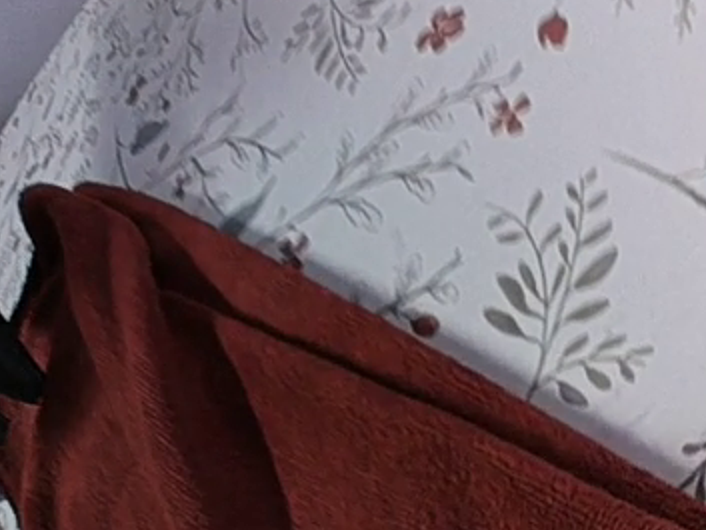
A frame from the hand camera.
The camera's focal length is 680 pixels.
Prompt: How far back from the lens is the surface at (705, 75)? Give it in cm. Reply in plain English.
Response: Roughly 13.0 cm.

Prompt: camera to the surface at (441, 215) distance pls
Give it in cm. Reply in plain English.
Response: 16.6 cm from the camera.

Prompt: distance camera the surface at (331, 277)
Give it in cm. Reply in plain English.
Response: Close to 18.5 cm.

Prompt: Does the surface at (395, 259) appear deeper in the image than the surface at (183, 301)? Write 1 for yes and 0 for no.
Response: 0

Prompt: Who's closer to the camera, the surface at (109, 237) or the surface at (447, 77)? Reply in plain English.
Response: The surface at (447, 77).

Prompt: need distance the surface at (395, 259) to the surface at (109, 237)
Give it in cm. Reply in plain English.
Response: I get 12.7 cm.

